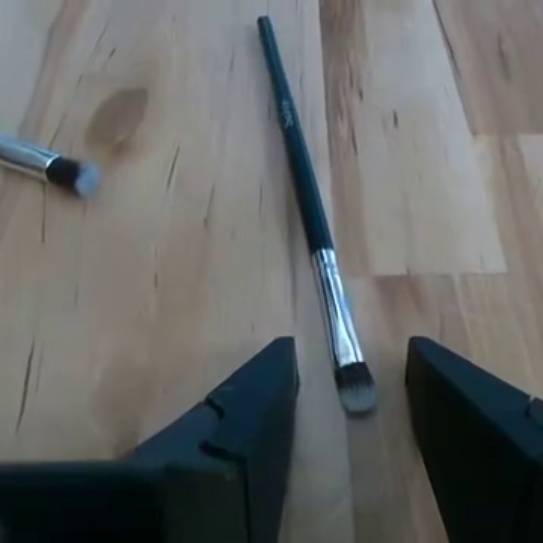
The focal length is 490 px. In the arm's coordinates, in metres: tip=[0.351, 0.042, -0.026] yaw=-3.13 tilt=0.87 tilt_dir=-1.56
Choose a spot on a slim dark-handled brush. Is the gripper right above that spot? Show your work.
Slim dark-handled brush: pixel (352, 371)
Where the gripper would land: (359, 357)
Gap right in the image ≈ -0.002 m
Gap up in the image ≈ -0.004 m
Image right, in the arm's axes = (cos(yaw), sin(yaw)) = (cos(-3.13), sin(-3.13)) = (-1.000, -0.012)
Image up, in the arm's axes = (-sin(yaw), cos(yaw)) = (0.012, -1.000)
Move = gap right · image right + gap up · image up = -0.002 · (-1.000, -0.012) + (-0.004) · (0.012, -1.000) = (0.002, 0.004) m
Target = tip + move = (0.351, 0.042) + (0.002, 0.004) = (0.353, 0.046) m
Distance to move = √(0.002² + 0.004²) = 0.004 m
Lined up (within 0.02 m)? 0.004 < 0.02, so yes
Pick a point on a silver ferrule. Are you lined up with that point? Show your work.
Silver ferrule: pixel (341, 332)
Where the gripper would land: (359, 357)
Gap right in the image ≈ -0.004 m
Gap up in the image ≈ 0.006 m
Image right, in the arm's axes = (cos(yaw), sin(yaw)) = (cos(-3.13), sin(-3.13)) = (-1.000, -0.012)
Image up, in the arm's axes = (-sin(yaw), cos(yaw)) = (0.012, -1.000)
Move = gap right · image right + gap up · image up = -0.004 · (-1.000, -0.012) + 0.006 · (0.012, -1.000) = (0.004, -0.006) m
Target = tip + move = (0.351, 0.042) + (0.004, -0.006) = (0.355, 0.036) m
Distance to move = √(0.004² + (-0.006)²) = 0.007 m
Lined up (within 0.02 m)? 0.007 < 0.02, so yes
